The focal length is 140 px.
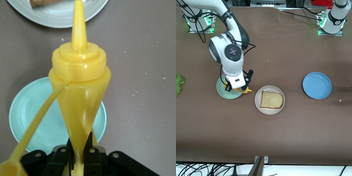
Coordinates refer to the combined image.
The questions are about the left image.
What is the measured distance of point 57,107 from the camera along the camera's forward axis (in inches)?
12.19

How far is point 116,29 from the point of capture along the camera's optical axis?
276 mm

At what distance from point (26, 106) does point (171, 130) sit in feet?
1.195

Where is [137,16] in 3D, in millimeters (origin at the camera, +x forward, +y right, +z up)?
(272, 96, 140)

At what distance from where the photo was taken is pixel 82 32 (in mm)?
94

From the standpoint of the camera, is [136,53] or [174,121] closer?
[136,53]

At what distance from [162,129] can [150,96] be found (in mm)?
106

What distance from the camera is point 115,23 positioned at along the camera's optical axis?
272mm

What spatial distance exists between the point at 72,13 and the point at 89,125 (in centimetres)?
20.9

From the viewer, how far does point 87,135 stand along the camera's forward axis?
0.122 metres

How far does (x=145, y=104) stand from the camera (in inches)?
13.14

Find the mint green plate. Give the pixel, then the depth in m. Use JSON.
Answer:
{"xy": [28, 114], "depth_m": 0.308}

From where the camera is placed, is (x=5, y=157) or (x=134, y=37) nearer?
(x=134, y=37)

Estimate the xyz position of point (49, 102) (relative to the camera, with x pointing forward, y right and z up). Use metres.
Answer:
(0.094, -0.025, -0.010)

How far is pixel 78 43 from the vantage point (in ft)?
0.315

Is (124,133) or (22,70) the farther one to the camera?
(124,133)

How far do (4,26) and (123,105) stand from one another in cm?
28.6

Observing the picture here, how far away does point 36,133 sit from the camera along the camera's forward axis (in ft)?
1.063

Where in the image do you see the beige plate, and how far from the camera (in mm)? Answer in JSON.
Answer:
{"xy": [58, 15], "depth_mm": 247}

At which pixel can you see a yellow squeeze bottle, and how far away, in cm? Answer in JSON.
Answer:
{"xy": [80, 84], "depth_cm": 10.1}
